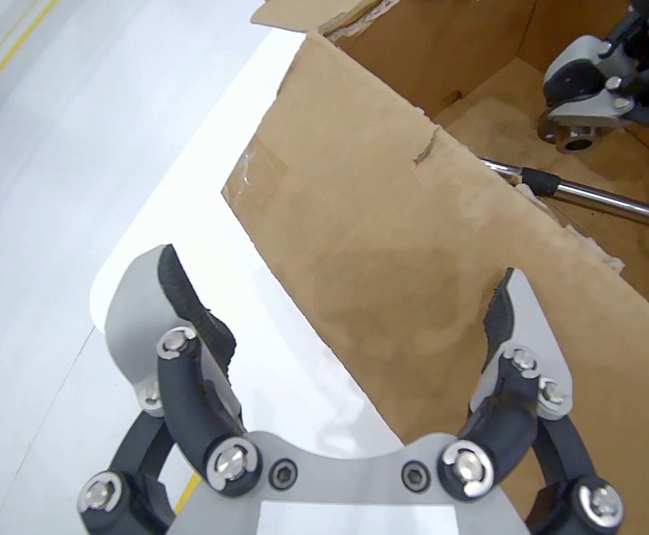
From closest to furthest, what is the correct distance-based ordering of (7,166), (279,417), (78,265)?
(279,417) < (78,265) < (7,166)

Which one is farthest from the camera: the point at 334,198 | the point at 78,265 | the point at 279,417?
the point at 78,265

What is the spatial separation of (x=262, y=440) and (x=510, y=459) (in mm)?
52

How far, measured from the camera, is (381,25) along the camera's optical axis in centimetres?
18.4

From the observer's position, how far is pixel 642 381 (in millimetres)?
86

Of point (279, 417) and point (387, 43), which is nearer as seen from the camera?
point (387, 43)

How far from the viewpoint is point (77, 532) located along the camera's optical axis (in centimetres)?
93.0

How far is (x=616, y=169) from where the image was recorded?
0.249 meters

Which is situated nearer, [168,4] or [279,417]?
[279,417]

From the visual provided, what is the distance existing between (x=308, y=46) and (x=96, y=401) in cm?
126.0

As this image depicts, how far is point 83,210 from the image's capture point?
1.269m

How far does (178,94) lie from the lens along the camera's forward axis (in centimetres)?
132.4

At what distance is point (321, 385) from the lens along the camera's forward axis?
0.862 feet

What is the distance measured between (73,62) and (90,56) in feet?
0.359

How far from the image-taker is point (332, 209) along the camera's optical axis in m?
0.143

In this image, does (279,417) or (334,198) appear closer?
(334,198)

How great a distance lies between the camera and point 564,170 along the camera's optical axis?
0.859 feet

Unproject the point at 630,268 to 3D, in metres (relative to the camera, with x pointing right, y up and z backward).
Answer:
(0.248, -0.001, -0.229)

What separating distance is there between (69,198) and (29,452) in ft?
3.107

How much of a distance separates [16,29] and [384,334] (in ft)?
9.971

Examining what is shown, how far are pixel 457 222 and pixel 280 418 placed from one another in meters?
0.221

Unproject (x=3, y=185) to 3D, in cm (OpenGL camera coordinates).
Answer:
(-151.7, 38.6, -145.9)

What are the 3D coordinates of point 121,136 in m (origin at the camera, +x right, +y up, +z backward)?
(-0.862, 0.558, -1.334)
